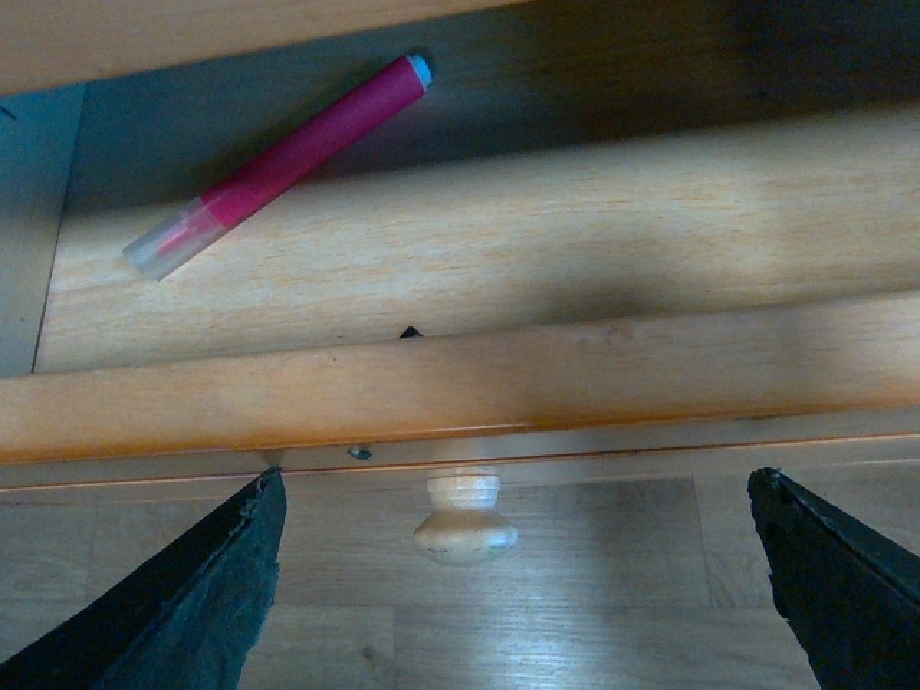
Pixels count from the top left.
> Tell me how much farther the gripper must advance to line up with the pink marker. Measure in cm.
14.1 cm
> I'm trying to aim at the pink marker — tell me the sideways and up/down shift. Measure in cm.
Left: 7.5 cm / up: 2.6 cm
